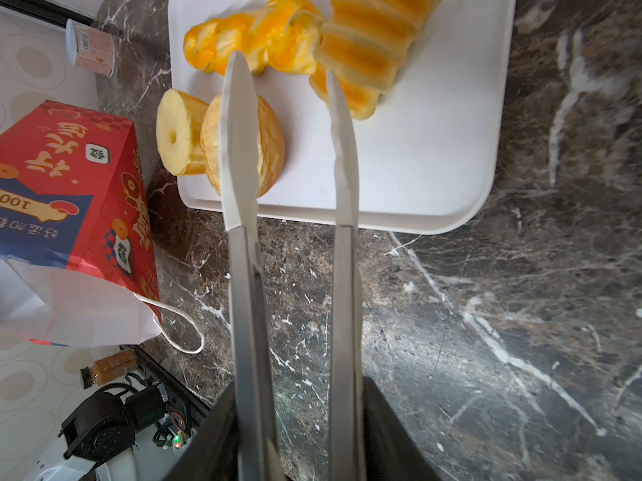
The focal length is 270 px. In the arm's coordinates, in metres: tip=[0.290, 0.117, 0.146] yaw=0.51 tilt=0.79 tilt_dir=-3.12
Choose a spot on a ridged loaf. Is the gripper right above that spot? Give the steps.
Ridged loaf: pixel (367, 54)
Going straight down, the gripper lands at: (423, 294)
Error right in the picture: about -0.027 m
Error up in the picture: about 0.145 m
Picture right, in the arm's axes = (cos(yaw), sin(yaw)) = (cos(0.51), sin(0.51)) = (0.873, 0.488)
Picture up, in the arm's axes = (-sin(yaw), cos(yaw)) = (-0.488, 0.873)
Move = error right * picture right + error up * picture up = -0.027 * (0.873, 0.488) + 0.145 * (-0.488, 0.873) = (-0.094, 0.113) m
New position = tip + move = (0.290, 0.117) + (-0.094, 0.113) = (0.196, 0.230) m
Distance to move = sqrt((-0.094)^2 + 0.113^2) = 0.147 m
Lined up (within 0.02 m)? 0.147 >= 0.02, so no
